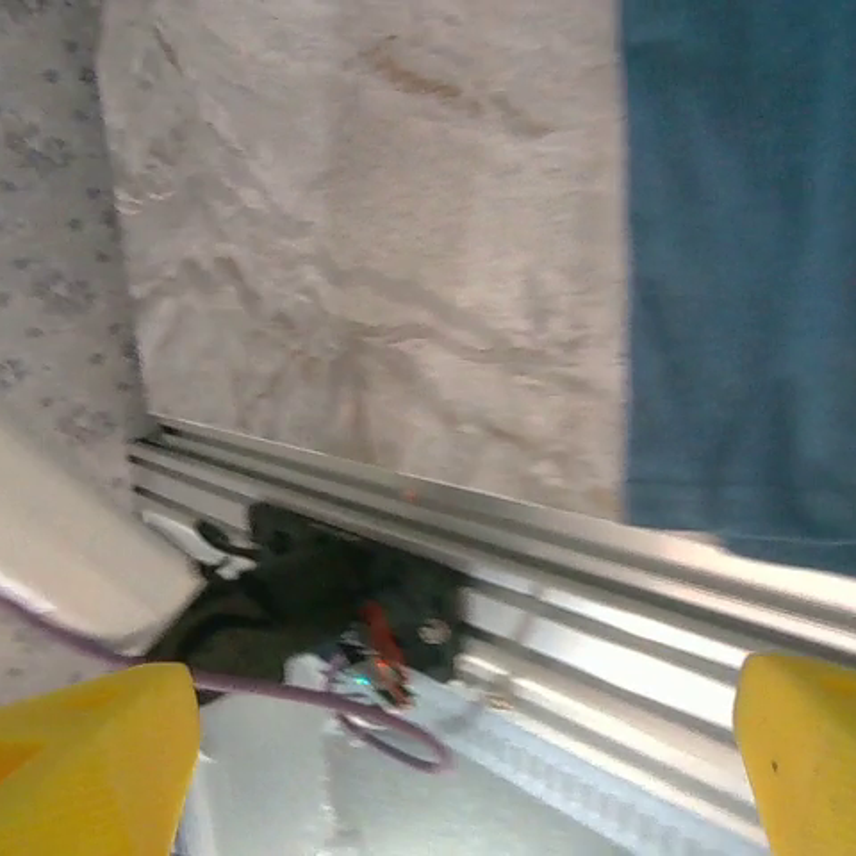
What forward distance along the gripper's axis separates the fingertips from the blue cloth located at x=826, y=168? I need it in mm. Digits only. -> 163
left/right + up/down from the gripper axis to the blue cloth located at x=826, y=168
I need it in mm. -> right 116 and up 53
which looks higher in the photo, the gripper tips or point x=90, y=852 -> the gripper tips
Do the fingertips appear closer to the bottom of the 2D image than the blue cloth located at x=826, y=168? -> yes
